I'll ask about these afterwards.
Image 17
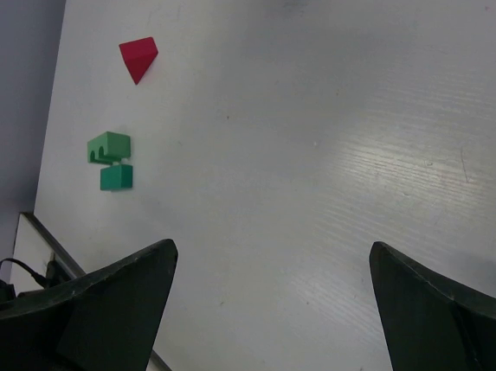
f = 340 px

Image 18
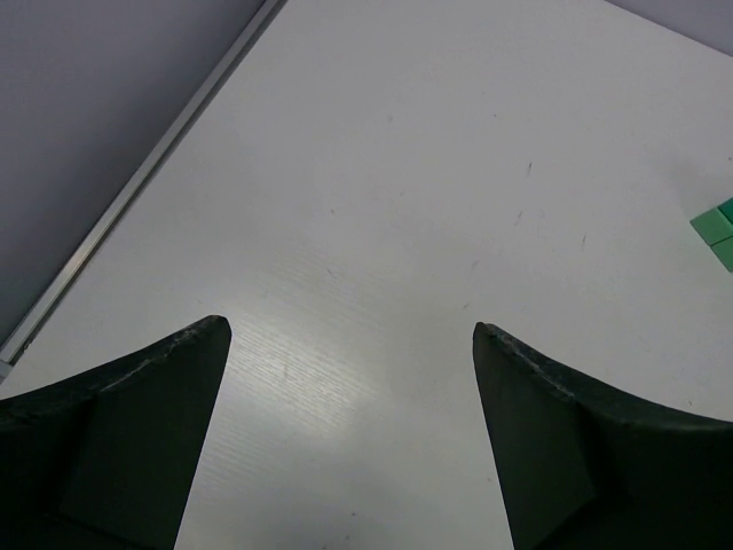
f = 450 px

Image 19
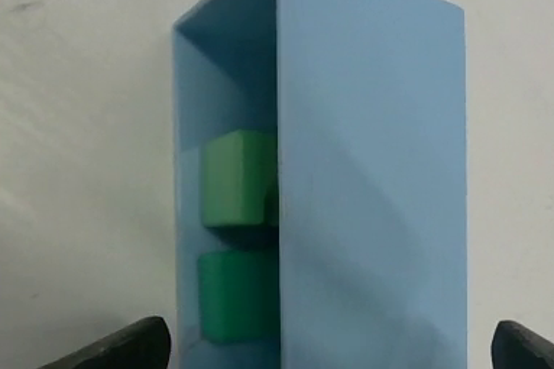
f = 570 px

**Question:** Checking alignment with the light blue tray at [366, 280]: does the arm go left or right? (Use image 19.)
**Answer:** Right for the light blue tray at [366, 280].

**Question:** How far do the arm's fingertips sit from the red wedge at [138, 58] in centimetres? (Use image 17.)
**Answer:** 36.5 cm.

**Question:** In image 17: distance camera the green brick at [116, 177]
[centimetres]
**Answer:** Depth: 43.2 cm.

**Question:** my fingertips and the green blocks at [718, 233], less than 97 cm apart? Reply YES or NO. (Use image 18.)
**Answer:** YES

